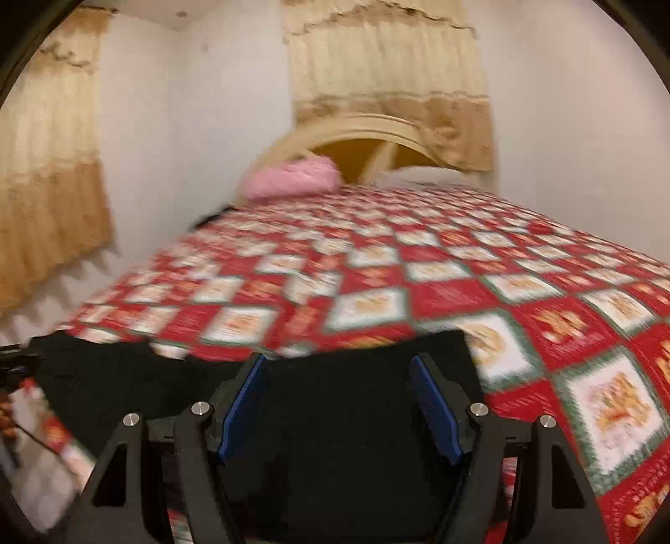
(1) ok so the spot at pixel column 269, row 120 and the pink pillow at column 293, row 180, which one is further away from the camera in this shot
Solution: spot at pixel column 269, row 120
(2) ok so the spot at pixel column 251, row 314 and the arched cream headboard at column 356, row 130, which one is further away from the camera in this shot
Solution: arched cream headboard at column 356, row 130
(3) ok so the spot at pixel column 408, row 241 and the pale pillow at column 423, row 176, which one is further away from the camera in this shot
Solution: pale pillow at column 423, row 176
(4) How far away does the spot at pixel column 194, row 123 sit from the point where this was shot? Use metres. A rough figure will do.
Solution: 1.62
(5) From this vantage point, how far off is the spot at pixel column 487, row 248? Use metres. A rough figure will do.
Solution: 0.44
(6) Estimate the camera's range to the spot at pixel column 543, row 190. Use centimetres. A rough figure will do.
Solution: 142
